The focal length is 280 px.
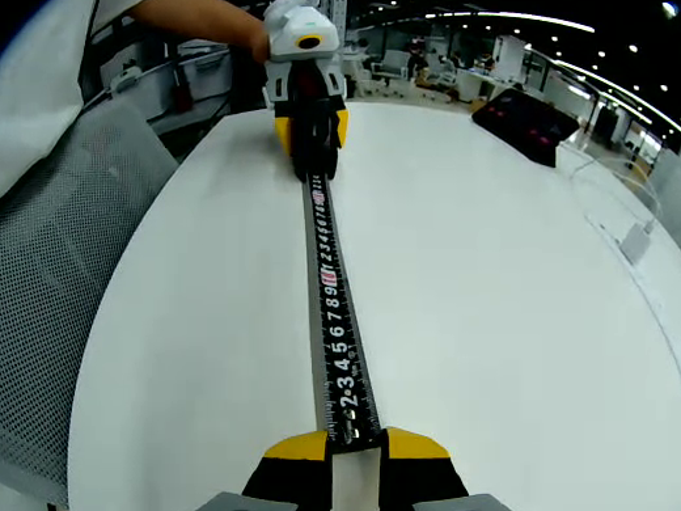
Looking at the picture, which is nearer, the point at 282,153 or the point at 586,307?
the point at 586,307

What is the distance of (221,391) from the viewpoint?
0.412 ft

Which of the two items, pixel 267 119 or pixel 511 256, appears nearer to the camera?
pixel 511 256

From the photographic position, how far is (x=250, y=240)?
0.712 ft

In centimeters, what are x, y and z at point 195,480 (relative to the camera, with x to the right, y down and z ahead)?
(-7.4, 10.5, 8.8)

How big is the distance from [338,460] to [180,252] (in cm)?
19.7

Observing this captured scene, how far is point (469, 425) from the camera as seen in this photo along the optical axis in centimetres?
11.1

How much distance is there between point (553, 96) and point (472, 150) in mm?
5536

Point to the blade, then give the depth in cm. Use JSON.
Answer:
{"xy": [331, 341], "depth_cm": 14.2}

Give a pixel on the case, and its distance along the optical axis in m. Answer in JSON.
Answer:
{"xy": [307, 136], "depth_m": 0.261}

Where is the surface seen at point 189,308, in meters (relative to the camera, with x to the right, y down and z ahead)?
(-0.102, 0.033, 0.165)

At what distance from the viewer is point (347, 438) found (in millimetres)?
98

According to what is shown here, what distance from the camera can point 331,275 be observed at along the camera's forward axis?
7.04 inches

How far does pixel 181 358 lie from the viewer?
13.7 centimetres

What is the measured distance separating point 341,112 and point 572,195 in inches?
14.91

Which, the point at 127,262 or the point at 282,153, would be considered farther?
the point at 282,153

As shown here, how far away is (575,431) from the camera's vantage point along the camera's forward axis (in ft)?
0.311

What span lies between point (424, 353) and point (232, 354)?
110 mm

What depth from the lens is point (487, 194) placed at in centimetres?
28.7
